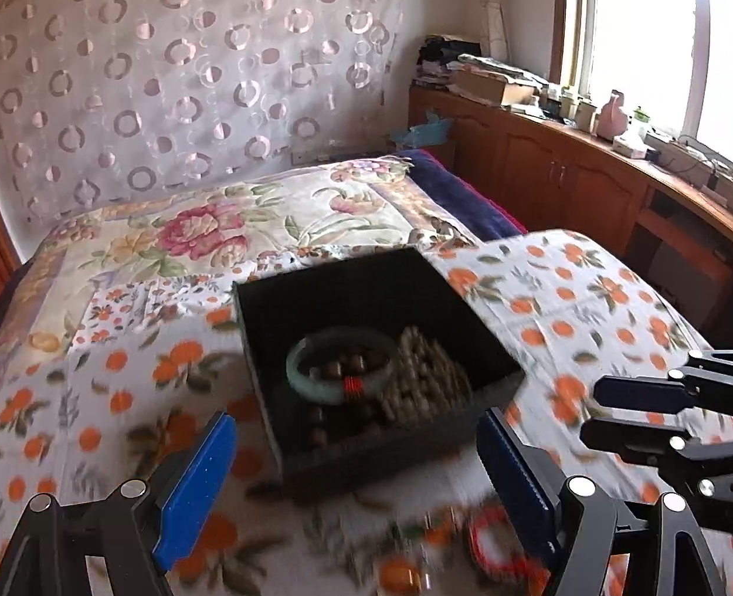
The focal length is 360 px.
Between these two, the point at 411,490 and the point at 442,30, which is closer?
the point at 411,490

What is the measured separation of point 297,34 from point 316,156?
73.3cm

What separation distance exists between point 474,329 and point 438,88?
2040 mm

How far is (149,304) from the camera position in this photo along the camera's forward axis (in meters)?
0.68

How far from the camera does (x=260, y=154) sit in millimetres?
1827

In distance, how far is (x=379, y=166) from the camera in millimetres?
1294

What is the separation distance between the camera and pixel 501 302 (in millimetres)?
294

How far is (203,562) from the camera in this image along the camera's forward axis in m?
0.13

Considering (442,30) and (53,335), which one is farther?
(442,30)

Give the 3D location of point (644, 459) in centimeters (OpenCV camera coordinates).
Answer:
(12.1, 6.7, 10.9)

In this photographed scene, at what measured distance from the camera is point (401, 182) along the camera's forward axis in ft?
3.88

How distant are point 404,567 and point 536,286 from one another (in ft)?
0.88

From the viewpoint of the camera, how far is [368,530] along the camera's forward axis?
15.4 cm

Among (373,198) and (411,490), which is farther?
(373,198)

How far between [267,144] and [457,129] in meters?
1.02

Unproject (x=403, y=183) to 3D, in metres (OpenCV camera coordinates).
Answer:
(0.126, -0.386, 1.175)

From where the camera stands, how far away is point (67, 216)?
1425 mm

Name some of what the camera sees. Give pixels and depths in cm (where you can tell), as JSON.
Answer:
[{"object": "open black box", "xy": [264, 342], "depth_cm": 23.3}, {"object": "red beaded bracelet", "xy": [496, 544]}, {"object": "bed", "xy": [563, 301], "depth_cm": 29.8}, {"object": "pale green bangle", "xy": [299, 374]}]
